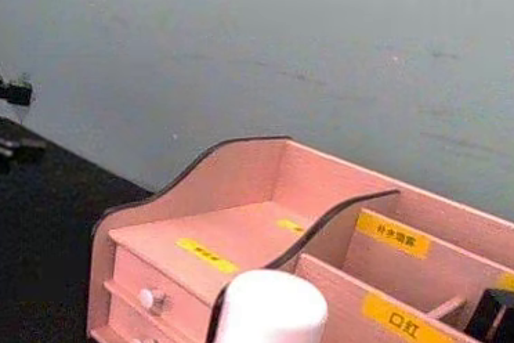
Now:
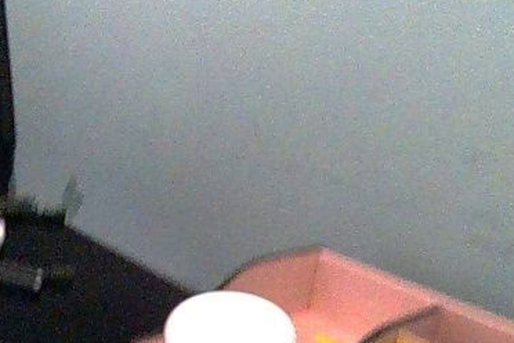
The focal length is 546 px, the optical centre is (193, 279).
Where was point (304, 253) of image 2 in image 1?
[269, 142]
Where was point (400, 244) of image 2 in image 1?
[360, 139]
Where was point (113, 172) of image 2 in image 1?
[69, 65]
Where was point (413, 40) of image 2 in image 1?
out of view
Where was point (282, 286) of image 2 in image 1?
[250, 169]
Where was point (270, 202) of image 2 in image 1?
[234, 98]
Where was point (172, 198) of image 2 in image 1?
[132, 93]
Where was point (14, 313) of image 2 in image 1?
out of view
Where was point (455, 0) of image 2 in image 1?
out of view
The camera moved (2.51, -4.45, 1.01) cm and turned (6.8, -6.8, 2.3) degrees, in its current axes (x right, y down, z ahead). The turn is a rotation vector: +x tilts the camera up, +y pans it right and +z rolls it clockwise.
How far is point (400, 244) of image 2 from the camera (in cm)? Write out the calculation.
In image 1: (360, 139)
Lens distortion: small
Corrected for the turn = (360, 139) rotated by (-6.8, 6.8, -2.3) degrees = (424, 194)
Parallax in y = 194 − 244 = -50 px
Pixels from centre = 194 − 279 = -85 px
Depth = (focal length × move down − pixels from centre × move ahead) ÷ parallax = (546 × (-4.45) − (-85) × 1.01) ÷ (-50) = (-2429.7 − (-85.85)) ÷ (-50) = -2343.85 ÷ (-50) = 46.9 cm
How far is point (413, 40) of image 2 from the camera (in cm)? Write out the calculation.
In image 1: out of view, so can't triangulate
Estimated depth ≈ 42.4 cm
